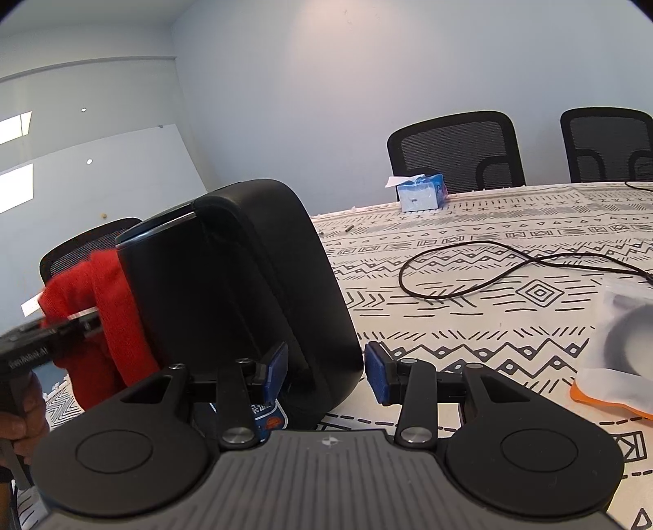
(1) What's the distance to the blue tissue box at (420,192) from the camera position? Answer in a sentence.
Solution: The blue tissue box at (420,192) is at a depth of 71.2cm.
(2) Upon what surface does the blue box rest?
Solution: A table with a patterned covering
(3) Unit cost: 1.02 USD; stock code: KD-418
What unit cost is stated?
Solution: 1.02 USD
(4) From the camera's point of view, is pixel (552,93) more than 200cm away?
Solution: No
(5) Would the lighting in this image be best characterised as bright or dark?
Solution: Bright
(6) Estimate depth: the red cloth at (106,310). Answer in a sentence.
Solution: The camera sees the red cloth at (106,310) at a depth of 17.0cm.
(7) Tell me: pixel (198,173) or the point at (229,294), which is nearer the camera? Answer in a sentence.
Solution: Depth-wise, of pixel (198,173) and the point at (229,294), the nearer is the point at (229,294).
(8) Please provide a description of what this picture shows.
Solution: A black gripper is positioned before a black padded object and a red cloth at a table with a patterned covering, on which a tissue box and a black cable rest, with mesh-backed chairs behind.
